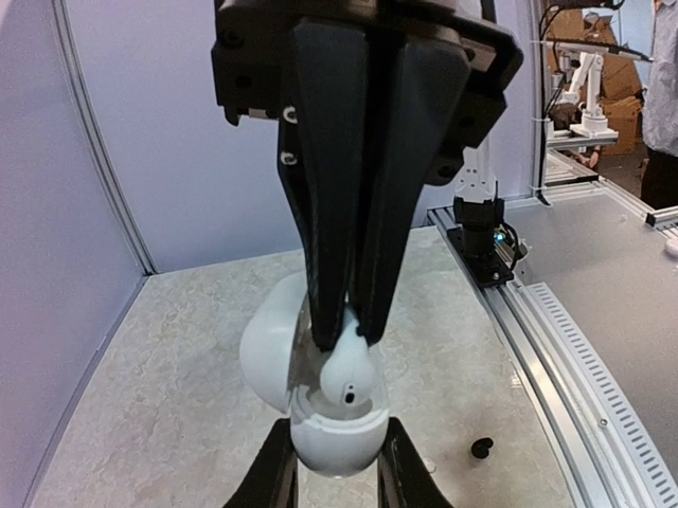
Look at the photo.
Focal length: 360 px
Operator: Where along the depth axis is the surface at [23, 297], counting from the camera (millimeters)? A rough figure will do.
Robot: about 448 mm
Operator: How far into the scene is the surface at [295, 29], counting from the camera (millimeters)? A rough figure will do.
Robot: about 76 mm
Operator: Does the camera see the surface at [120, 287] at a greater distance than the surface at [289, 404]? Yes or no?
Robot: yes
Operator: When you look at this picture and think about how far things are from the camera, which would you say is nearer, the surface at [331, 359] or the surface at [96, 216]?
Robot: the surface at [331, 359]
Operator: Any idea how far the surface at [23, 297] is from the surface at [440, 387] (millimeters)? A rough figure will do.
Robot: about 670 mm
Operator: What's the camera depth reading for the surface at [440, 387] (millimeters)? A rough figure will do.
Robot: about 427 mm
